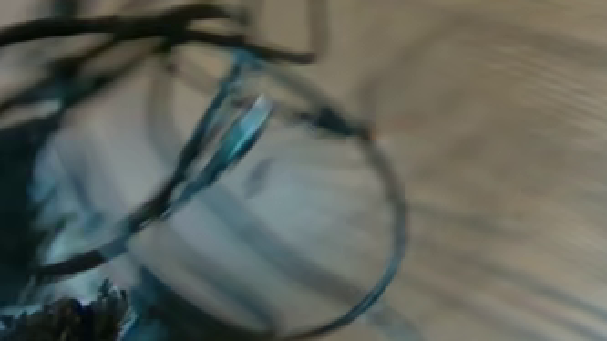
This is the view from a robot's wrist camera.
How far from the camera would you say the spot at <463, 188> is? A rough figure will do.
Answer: 284 millimetres.
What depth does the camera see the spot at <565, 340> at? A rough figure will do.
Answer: 239 millimetres.
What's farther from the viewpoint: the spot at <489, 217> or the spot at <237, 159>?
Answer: The spot at <237, 159>.
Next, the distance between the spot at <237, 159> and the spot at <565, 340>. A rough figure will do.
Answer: 284 millimetres.
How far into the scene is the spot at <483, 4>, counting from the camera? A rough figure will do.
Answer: 276 millimetres.
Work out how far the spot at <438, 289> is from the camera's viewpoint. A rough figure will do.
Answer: 296 millimetres.
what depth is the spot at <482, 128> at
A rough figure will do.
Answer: 276 millimetres.
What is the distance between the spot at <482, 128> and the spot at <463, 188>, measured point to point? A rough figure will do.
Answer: 31 millimetres.
